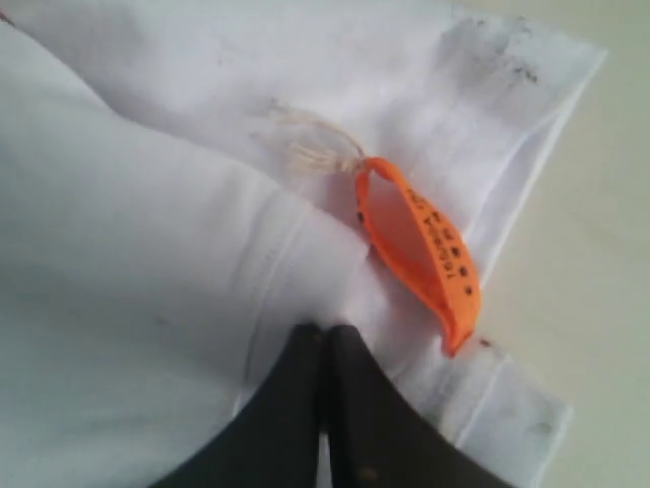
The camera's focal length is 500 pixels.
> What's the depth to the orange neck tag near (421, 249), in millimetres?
Depth: 124 millimetres.
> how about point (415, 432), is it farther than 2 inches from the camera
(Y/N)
Y.
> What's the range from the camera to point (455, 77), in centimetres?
About 14.2 centimetres from the camera.
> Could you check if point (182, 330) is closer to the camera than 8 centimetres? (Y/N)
N.
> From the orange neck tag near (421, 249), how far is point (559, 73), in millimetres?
I get 66 millimetres.
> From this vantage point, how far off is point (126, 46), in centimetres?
It's roughly 13.8 centimetres from the lens.
